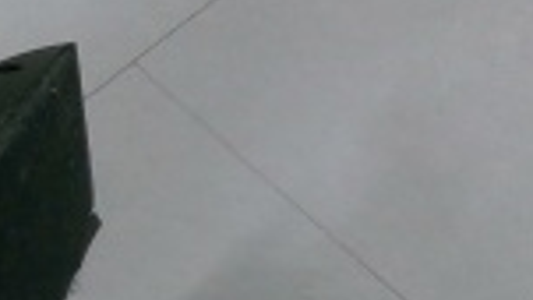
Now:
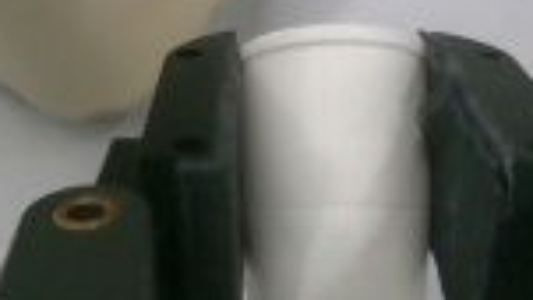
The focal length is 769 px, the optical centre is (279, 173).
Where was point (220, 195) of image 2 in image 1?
on the gripper
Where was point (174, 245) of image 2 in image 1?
on the gripper
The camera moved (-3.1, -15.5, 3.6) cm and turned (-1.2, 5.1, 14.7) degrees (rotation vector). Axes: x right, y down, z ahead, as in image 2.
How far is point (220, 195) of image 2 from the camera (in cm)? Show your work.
Same point in image 1: it moves with the camera, so can't triangulate
Estimated depth ≈ 8.1 cm
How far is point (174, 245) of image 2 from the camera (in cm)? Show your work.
Same point in image 1: it moves with the camera, so can't triangulate
Estimated depth ≈ 8.2 cm
